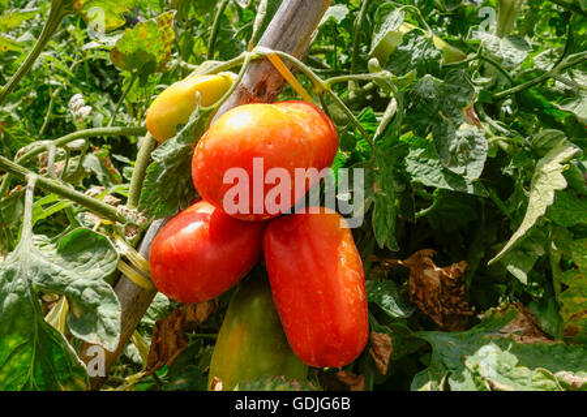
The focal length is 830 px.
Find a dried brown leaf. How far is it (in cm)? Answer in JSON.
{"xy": [437, 288], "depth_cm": 47.9}
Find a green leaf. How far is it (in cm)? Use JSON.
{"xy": [541, 190], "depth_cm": 44.8}
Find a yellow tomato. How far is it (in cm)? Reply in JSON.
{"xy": [184, 102], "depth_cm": 47.6}
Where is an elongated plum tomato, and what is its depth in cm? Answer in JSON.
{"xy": [317, 287], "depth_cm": 42.1}
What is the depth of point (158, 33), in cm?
54.1
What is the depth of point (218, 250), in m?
0.434
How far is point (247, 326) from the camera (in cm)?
45.8
